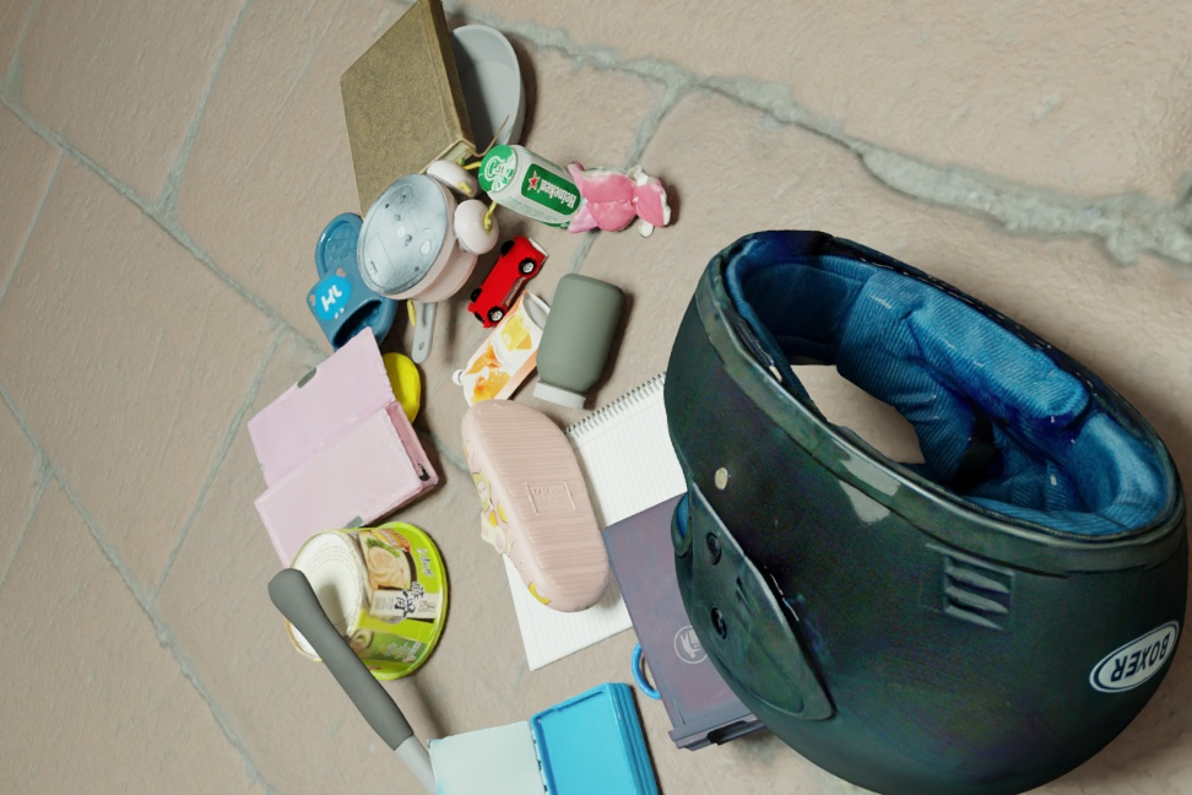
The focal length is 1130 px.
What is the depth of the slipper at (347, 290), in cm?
118.9
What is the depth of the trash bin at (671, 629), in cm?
78.1
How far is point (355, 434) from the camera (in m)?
1.108
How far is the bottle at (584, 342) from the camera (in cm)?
95.3
